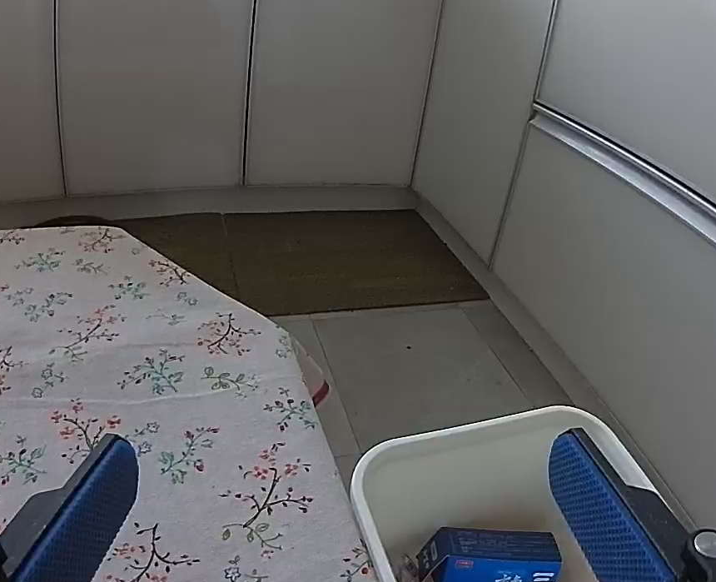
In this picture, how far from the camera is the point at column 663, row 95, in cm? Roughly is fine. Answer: It's about 51 centimeters away.
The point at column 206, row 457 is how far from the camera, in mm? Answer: Looks like 314 millimeters.
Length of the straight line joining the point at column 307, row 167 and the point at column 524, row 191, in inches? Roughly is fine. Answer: Somewhere around 20 inches.
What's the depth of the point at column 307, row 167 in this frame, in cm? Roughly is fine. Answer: Around 112 centimeters.
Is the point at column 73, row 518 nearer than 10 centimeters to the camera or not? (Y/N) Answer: Y
